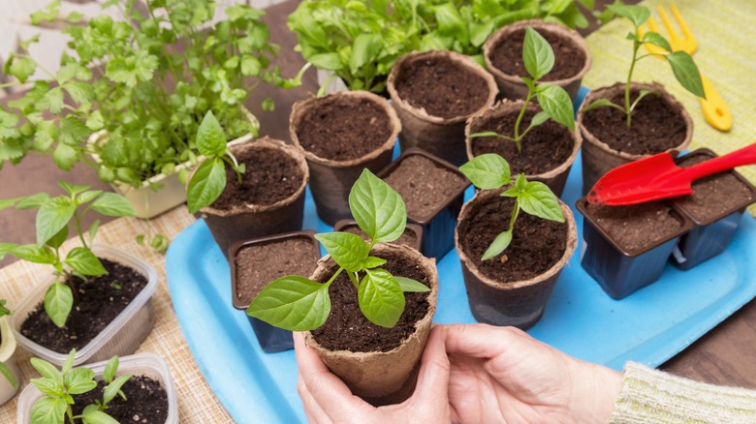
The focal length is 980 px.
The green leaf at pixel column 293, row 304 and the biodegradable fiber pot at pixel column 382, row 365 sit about 8 cm from each other.
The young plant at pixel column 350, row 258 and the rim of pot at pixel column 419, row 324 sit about 7 cm from each other.
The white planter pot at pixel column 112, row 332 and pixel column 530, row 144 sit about 34 cm from each other.
